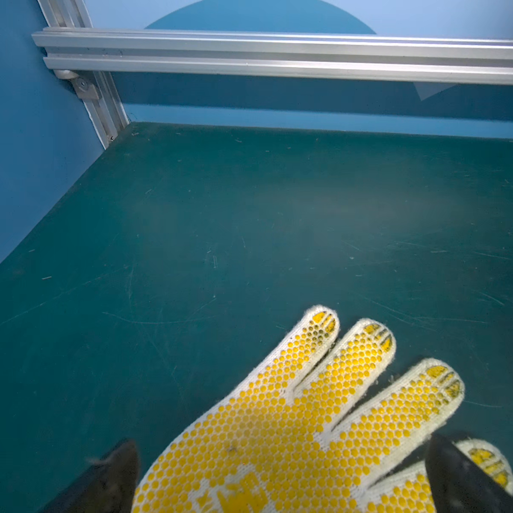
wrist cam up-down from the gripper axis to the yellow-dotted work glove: Down 5 cm
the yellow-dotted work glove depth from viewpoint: 15 cm
